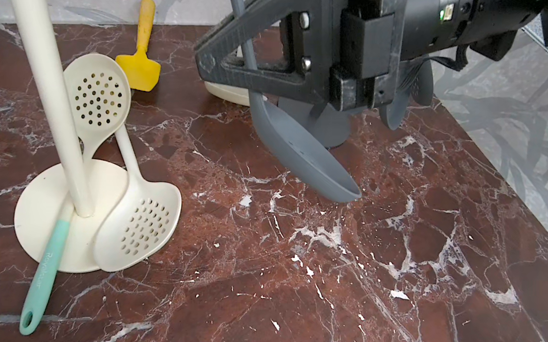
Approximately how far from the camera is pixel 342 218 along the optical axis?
1.584ft

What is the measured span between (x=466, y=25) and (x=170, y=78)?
0.428 metres

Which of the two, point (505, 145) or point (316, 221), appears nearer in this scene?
point (316, 221)

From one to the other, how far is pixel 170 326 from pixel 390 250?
1.084 feet

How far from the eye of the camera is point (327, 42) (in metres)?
0.185

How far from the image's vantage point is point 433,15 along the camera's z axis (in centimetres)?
19.4

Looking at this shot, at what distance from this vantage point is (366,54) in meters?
0.171

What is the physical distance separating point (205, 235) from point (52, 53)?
0.246m

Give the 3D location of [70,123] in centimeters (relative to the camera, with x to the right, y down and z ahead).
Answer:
(-16.6, -3.6, 24.4)

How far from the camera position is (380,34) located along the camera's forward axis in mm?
167

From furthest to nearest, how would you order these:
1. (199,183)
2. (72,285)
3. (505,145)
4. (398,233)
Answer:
(505,145) > (398,233) > (199,183) > (72,285)

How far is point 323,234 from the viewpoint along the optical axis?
0.453 metres

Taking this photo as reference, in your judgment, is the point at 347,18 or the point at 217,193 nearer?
the point at 347,18

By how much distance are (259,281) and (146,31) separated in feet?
1.405

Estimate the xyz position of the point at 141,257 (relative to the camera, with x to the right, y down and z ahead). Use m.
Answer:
(-0.132, 0.081, 0.295)

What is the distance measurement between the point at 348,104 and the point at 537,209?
2.382 ft

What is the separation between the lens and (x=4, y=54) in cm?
42.9

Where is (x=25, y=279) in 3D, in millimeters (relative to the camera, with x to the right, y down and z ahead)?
(-253, 104, 287)

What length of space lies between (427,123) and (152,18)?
0.578 m

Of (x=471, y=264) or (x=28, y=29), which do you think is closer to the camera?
(x=28, y=29)

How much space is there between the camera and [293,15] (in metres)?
0.184

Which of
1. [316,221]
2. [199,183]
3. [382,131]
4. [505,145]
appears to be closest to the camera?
[199,183]

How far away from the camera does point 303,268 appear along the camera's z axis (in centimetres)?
41.2
